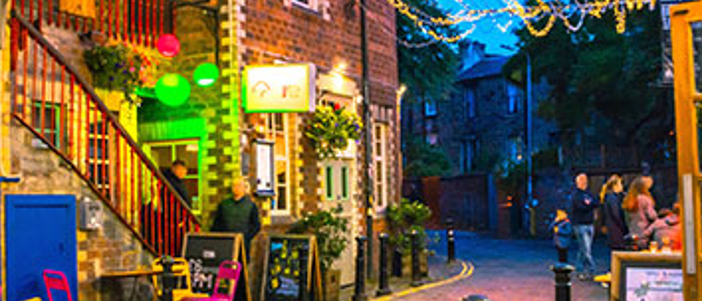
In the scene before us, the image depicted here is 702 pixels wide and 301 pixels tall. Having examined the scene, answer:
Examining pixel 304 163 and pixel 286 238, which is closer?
pixel 286 238

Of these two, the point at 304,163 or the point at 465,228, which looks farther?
the point at 465,228

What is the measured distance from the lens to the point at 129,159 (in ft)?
34.5

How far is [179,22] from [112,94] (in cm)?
156

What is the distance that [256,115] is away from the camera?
1306cm

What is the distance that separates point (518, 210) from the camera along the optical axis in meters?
33.5

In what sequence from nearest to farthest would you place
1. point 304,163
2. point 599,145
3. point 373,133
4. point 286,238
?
point 286,238 → point 304,163 → point 373,133 → point 599,145

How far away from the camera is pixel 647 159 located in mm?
31421

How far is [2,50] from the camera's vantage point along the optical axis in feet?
28.8

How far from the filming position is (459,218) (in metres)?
38.3

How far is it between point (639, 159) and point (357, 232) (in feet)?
60.1

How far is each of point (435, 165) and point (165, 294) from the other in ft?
103

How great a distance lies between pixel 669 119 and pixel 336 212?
18.6 metres

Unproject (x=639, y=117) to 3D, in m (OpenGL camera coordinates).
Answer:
(10.14, 1.12, -30.55)

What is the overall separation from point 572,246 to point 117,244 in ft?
65.9

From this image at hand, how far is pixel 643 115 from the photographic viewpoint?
30.3m

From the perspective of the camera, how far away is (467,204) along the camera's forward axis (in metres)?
38.1

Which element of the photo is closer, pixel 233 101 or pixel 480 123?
pixel 233 101

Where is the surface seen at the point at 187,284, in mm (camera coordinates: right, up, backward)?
(-2010, -1640, -10136)

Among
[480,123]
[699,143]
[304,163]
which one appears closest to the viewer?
[699,143]

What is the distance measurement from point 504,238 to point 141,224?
23.9 metres

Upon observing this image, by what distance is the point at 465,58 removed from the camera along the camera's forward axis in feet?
169

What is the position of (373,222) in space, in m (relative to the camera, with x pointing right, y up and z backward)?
(0.44, -1.44, -16.68)
